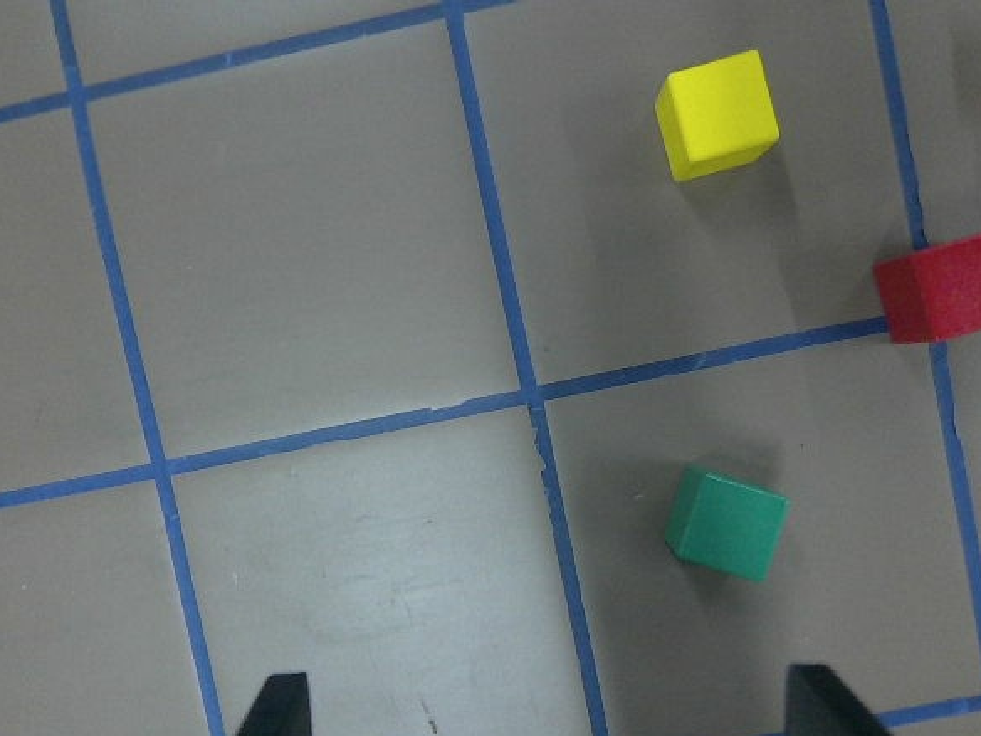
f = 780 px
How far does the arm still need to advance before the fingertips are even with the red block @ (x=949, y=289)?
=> 26.6 cm
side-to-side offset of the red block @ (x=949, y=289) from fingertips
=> 23.4 cm to the right
